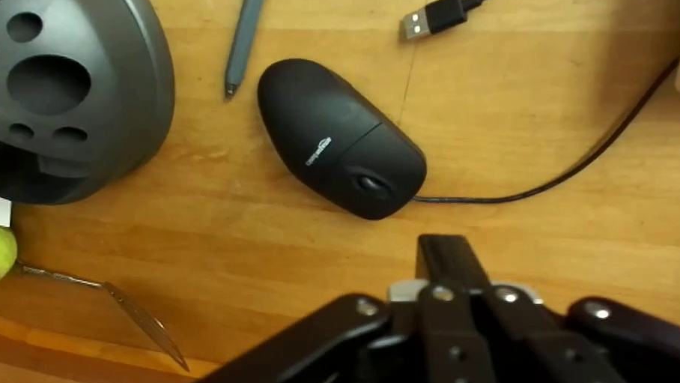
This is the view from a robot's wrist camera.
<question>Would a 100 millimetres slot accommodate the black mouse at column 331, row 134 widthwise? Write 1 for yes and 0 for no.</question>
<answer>1</answer>
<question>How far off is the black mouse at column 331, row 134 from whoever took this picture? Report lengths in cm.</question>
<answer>Approx. 28.7 centimetres.</answer>
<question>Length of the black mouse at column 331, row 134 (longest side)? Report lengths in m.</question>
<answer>Approx. 0.105 metres.</answer>
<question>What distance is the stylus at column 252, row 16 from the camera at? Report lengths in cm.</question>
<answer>Approx. 28.9 centimetres.</answer>
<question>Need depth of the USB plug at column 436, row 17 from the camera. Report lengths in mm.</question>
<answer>Approx. 259 millimetres.</answer>
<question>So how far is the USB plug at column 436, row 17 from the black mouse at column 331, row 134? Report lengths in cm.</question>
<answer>Approx. 7.7 centimetres.</answer>
